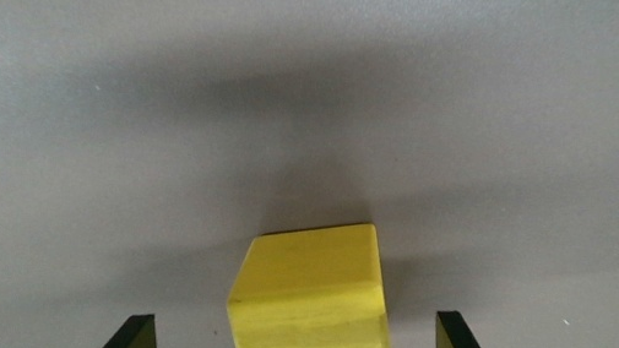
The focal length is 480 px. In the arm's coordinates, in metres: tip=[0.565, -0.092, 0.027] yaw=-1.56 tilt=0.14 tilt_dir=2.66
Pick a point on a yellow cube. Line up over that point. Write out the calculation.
Yellow cube: at (307, 299)
Spot straight below the gripper: (296, 321)
Error right in the image ~ 0.005 m
Error up in the image ~ 0.014 m
Image right, in the arm's axes = (cos(yaw), sin(yaw)) = (cos(-1.56), sin(-1.56)) = (0.011, -1.000)
Image up, in the arm's axes = (-sin(yaw), cos(yaw)) = (1.000, 0.011)
Move = error right * image right + error up * image up = 0.005 * (0.011, -1.000) + 0.014 * (1.000, 0.011) = (0.014, -0.005) m
New position = tip + move = (0.565, -0.092) + (0.014, -0.005) = (0.579, -0.097) m
Length of the move = sqrt(0.014**2 + (-0.005)**2) = 0.015 m
Already lined up (within 0.02 m)? 0.015 < 0.02, so yes
